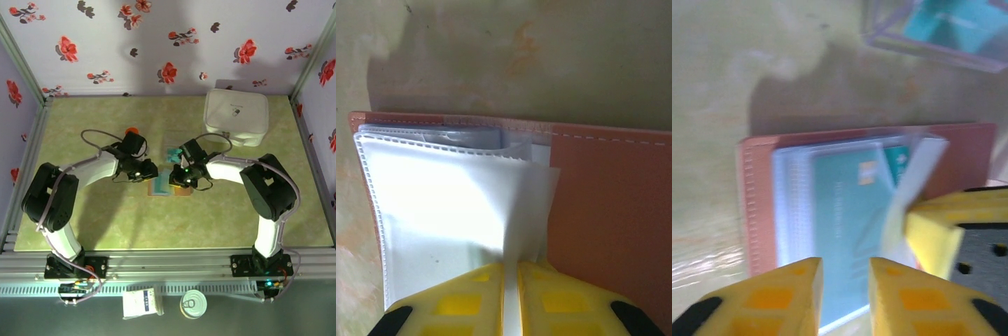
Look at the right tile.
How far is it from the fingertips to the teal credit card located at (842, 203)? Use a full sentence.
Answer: From the end effector fingertips to the teal credit card located at (842, 203) it is 3.2 centimeters.
